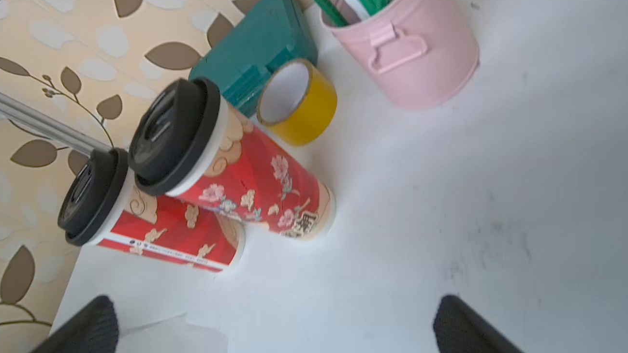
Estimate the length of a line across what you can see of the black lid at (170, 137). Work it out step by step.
Physical size: about 8.6 cm
Edges: (142, 190), (203, 78)
Size in the image = sqrt((203 - 142)^2 + (190 - 78)^2) = 128 px
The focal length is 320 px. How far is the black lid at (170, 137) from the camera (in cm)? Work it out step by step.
Distance = focal length * physical size / size in the image = 320 * 8.6 / 128 = 21.5 cm
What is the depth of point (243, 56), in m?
0.490
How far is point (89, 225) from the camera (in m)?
0.272
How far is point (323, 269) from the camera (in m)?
0.296
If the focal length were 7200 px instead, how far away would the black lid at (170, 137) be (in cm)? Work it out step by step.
Distance = focal length * physical size / size in the image = 7200 * 8.6 / 128 = 483.8 cm
